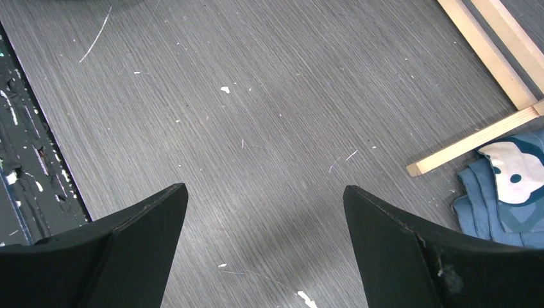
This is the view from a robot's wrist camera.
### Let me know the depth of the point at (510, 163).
24.4 centimeters

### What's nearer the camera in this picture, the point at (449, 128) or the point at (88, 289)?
the point at (88, 289)

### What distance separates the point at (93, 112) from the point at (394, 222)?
33.3 centimeters

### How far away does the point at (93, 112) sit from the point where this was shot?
31.1 centimeters

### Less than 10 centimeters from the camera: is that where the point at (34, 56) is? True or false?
false

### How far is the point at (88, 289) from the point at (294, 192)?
22.5 centimeters

